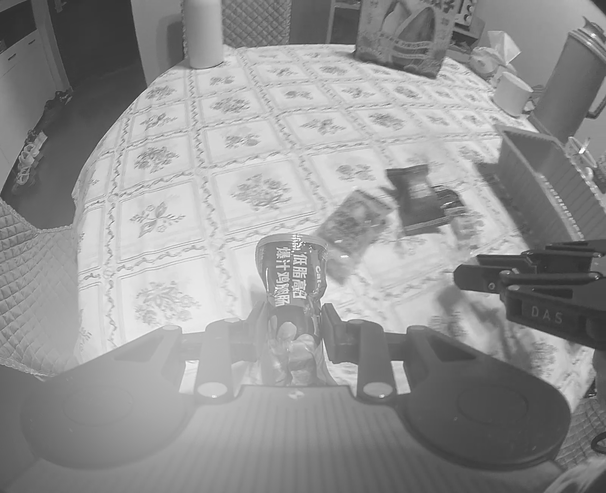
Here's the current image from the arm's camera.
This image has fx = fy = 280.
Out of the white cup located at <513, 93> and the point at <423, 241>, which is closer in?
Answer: point at <423, 241>
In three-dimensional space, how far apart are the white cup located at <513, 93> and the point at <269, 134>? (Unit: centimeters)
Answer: 55.4
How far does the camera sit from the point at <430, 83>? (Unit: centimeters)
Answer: 46.5
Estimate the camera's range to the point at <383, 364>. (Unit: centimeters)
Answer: 7.2
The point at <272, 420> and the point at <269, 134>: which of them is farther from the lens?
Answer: point at <269, 134>
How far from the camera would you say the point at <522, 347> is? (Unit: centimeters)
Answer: 18.6
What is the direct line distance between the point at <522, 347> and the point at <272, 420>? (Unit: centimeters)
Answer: 26.4
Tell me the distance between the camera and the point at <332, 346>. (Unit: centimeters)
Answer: 10.5
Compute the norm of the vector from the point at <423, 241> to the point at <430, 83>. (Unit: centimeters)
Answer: 41.8
